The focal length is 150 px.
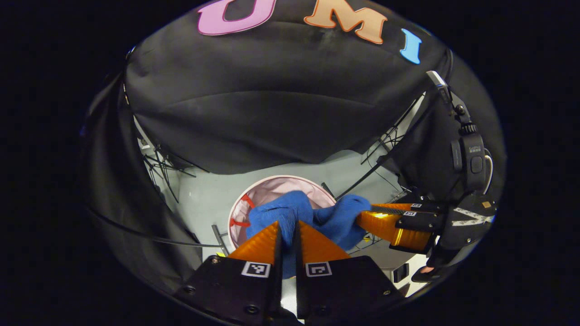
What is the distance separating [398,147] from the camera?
50.1 cm

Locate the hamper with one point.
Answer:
(267, 188)

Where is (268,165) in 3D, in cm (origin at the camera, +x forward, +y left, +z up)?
(92.1, 13.6, 0.3)

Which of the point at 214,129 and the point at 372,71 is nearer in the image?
the point at 372,71

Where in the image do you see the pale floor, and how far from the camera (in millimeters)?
(199, 203), 814 millimeters

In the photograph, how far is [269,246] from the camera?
3.80 inches

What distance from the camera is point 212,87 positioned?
1.276 ft

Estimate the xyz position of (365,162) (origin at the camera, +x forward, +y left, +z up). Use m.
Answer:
(1.091, -0.627, 0.034)

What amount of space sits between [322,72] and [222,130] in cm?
48.8

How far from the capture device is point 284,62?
1.218 ft

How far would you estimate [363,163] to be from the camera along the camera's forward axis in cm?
108.5

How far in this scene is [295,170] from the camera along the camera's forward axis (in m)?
1.01

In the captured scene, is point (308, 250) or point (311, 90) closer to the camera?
point (308, 250)

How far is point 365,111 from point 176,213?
134.3 cm

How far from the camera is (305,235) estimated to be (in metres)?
0.12

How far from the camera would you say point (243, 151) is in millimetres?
747

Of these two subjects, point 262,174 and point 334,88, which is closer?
point 334,88

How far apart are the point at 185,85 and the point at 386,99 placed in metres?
0.84

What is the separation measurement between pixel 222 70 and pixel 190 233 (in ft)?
3.34
